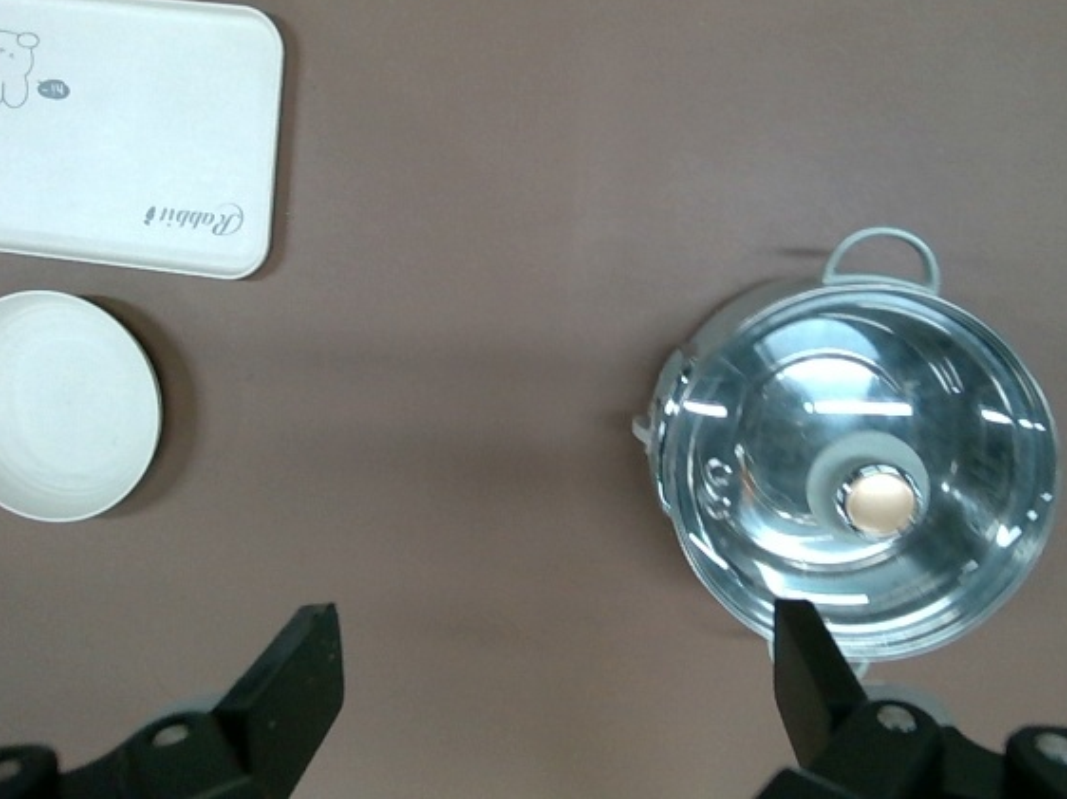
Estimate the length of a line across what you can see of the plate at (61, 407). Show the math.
True span ≈ 19.1 cm
Edges: (78, 298), (78, 519)
Apparent span = 519 - 298 = 221 px
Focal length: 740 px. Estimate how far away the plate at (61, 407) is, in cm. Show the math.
Distance = focal length * true span / apparent span = 740 * 19.1 / 221 = 64.0 cm
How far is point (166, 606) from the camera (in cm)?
65.6
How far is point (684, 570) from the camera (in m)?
0.61
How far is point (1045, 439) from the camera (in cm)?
44.8
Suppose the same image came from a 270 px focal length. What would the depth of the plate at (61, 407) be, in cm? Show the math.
Distance = focal length * true span / apparent span = 270 * 19.1 / 221 = 23.3 cm
